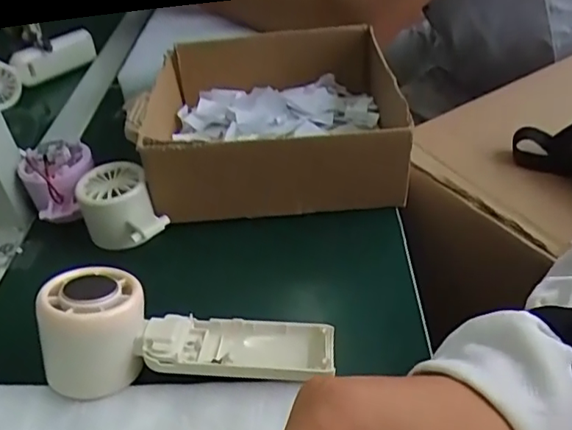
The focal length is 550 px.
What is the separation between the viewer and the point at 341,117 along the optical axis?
0.51 metres

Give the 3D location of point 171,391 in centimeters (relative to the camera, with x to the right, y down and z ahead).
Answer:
(-6.4, 9.9, 31.2)

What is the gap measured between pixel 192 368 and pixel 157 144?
163 mm

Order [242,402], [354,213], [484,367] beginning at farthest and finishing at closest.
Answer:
[354,213] → [242,402] → [484,367]

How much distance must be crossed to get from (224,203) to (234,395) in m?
0.16

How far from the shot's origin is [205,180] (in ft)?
1.34

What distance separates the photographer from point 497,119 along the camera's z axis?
621mm

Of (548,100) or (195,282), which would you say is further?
(548,100)

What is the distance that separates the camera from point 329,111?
51.2 centimetres

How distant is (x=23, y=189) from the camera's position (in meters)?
0.43

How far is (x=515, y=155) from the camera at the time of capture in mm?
498

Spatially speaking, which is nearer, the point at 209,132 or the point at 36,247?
the point at 36,247

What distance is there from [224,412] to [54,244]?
21.5 centimetres

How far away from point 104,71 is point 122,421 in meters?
0.47

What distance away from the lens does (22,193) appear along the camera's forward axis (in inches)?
17.12

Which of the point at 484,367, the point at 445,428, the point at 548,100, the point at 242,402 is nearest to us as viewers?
the point at 445,428

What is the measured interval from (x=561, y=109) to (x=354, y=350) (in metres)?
0.40

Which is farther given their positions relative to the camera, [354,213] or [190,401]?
[354,213]

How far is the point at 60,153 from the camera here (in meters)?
0.43

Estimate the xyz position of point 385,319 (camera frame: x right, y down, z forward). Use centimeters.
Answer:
(9.5, 9.9, 52.5)

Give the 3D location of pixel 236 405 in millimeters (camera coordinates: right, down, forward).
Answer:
(-27, 103, 301)

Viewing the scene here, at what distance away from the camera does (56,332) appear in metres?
0.29

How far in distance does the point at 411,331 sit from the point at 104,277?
0.32m
